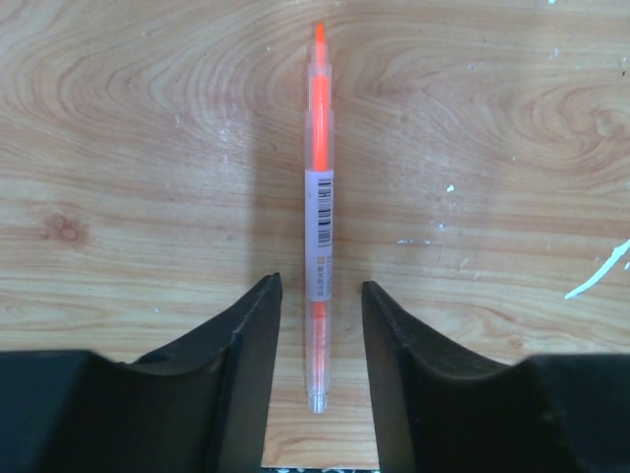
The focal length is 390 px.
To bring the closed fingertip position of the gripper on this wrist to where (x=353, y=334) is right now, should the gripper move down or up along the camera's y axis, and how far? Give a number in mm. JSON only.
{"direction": "down", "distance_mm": 21}

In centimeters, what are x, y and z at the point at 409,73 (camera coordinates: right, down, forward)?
(2.9, -5.5, 12.7)

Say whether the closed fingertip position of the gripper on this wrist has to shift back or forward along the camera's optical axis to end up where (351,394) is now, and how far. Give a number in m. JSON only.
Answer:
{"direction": "forward", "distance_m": 0.021}

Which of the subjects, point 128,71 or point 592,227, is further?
point 592,227

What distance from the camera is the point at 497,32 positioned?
12.4 centimetres

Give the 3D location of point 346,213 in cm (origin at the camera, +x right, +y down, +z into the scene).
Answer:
(1.0, -1.0, 14.3)

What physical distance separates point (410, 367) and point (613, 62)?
0.130 meters

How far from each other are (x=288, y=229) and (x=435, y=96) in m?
0.069

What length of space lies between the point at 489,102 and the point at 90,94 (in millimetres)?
135

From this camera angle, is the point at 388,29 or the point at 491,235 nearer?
the point at 388,29

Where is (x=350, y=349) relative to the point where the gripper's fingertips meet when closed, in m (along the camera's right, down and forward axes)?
(0.013, 0.028, 0.013)

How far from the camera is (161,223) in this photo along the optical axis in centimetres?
14.2

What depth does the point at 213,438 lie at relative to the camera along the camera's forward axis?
0.070 metres

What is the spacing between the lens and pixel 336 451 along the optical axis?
181 mm

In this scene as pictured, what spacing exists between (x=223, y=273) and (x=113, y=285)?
44 mm

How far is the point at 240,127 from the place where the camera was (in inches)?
5.19

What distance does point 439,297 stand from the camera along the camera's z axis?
15.5 centimetres

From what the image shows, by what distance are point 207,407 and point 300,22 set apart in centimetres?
11.4

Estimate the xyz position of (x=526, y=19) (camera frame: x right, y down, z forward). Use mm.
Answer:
(66, -71, 123)

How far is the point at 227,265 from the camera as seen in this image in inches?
5.83

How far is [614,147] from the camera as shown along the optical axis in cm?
13.7

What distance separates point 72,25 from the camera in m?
0.120

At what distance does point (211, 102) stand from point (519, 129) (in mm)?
107

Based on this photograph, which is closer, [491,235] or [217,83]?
[217,83]

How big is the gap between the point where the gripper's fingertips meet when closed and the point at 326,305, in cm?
0.8
